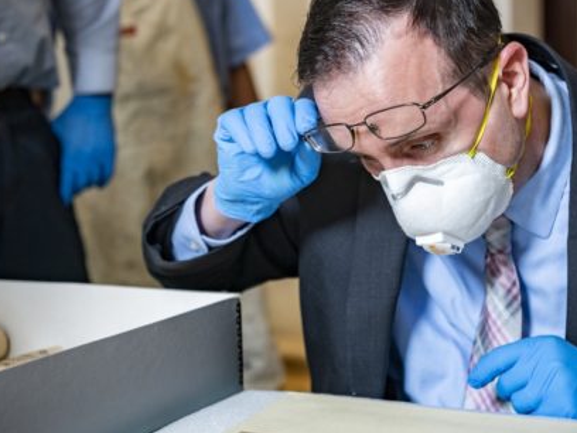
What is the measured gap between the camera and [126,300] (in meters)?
1.20

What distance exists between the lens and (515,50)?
1.29 metres

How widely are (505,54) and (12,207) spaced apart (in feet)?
3.54

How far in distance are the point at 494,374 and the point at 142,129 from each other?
215 centimetres

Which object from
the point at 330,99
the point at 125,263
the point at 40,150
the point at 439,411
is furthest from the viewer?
the point at 125,263

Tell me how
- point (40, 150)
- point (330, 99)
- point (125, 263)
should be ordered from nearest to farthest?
point (330, 99) → point (40, 150) → point (125, 263)

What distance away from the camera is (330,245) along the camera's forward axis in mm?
1430

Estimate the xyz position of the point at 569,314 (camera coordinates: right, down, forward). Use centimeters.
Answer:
(32, 11, 128)

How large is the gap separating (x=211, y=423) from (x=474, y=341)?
416mm

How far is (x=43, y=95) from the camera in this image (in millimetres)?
2186

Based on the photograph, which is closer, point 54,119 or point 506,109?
point 506,109

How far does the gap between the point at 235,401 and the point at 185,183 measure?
0.51 meters

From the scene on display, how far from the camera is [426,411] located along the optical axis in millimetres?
1036

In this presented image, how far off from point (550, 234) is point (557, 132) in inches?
5.0

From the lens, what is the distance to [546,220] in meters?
1.35

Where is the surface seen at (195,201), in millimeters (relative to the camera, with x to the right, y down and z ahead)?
(-122, -20, 1506)

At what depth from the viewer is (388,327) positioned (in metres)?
1.33

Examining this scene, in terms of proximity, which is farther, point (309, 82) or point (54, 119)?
point (54, 119)

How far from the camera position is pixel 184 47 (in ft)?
10.4

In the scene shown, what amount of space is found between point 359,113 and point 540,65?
37 centimetres

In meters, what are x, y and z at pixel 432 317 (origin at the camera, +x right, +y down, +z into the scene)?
(0.18, 0.12, 1.39)

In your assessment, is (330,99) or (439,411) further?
(330,99)

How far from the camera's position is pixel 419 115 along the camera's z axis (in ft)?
3.94
